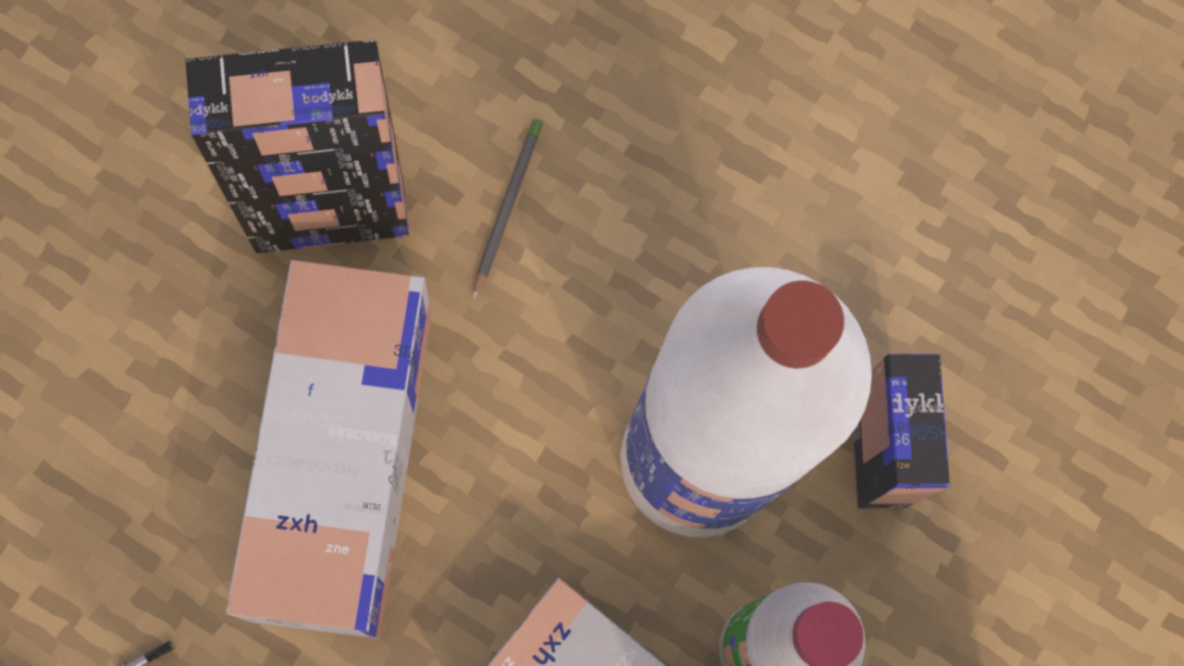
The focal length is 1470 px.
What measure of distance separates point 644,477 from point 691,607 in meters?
0.104

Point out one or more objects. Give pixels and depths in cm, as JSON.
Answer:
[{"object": "box", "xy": [902, 434], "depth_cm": 75.9}, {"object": "pencil", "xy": [508, 203], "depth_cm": 86.4}]

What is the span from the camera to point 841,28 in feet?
2.993

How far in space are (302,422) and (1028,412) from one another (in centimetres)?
41.6

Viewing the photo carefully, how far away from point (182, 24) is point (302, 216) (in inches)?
6.80

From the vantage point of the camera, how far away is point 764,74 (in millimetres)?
901

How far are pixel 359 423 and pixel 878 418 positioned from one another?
0.276m

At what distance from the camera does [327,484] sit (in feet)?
2.452

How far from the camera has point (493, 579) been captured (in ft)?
2.677

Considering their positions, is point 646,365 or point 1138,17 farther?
point 1138,17

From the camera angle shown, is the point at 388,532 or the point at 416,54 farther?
the point at 416,54

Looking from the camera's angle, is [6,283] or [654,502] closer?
[654,502]

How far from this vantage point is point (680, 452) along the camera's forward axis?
643 mm

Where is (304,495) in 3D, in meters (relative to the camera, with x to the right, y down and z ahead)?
(-0.146, 0.082, 0.745)

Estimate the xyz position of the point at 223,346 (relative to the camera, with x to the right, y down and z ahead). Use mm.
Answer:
(-211, 8, 840)

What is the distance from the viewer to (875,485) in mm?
797

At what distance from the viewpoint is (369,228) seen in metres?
0.838

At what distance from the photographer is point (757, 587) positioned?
82.3 centimetres
